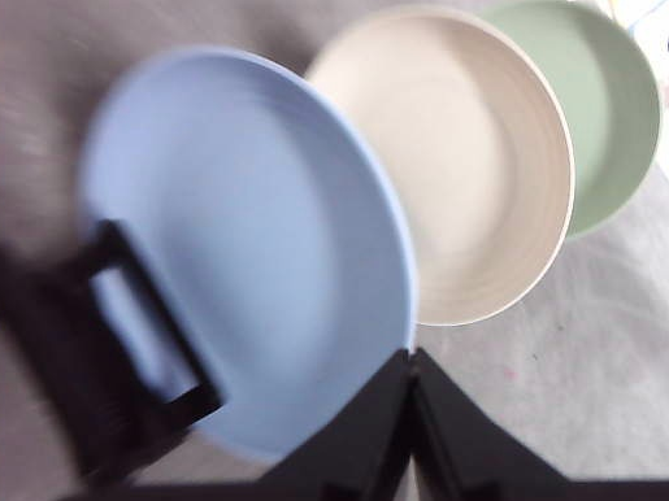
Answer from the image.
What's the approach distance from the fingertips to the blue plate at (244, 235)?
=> about 17.6 centimetres
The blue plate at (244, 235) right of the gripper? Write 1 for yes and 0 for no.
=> 0
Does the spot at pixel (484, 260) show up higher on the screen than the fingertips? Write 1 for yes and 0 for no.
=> 1
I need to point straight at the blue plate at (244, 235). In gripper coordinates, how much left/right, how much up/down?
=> left 8.4 centimetres, then down 2.7 centimetres
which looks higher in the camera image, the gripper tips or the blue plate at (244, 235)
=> the blue plate at (244, 235)
